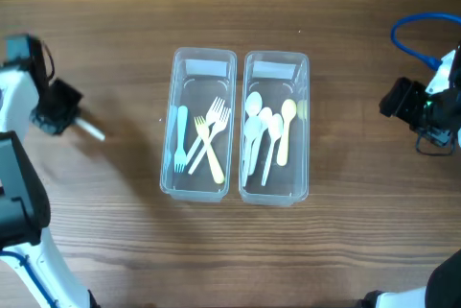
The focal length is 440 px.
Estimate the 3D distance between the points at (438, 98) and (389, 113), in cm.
8.6
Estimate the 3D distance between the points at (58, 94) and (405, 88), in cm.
61.2
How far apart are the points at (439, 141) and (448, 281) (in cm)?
33.5
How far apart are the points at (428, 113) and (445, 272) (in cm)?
29.0
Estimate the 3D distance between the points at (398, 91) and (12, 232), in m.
0.621
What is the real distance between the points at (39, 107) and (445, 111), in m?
0.634
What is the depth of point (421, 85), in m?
0.711
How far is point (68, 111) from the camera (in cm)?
84.0
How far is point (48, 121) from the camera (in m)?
0.842
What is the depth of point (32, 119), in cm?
84.6
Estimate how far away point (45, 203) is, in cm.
55.4
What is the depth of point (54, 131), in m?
0.838
